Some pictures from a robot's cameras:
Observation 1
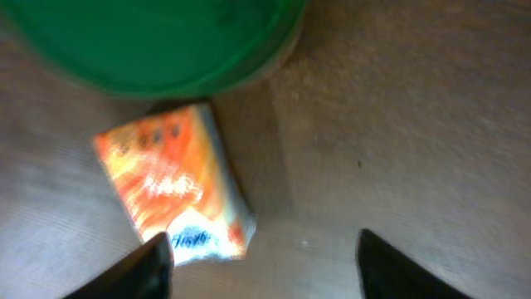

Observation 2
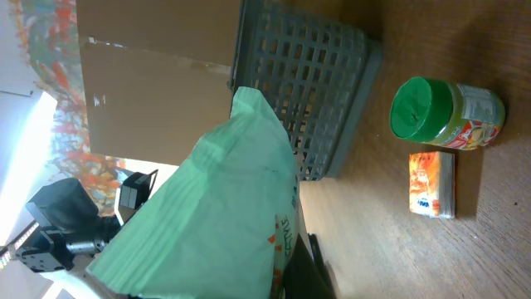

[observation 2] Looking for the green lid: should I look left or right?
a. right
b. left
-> a.
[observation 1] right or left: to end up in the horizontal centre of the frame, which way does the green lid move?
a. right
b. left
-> a.
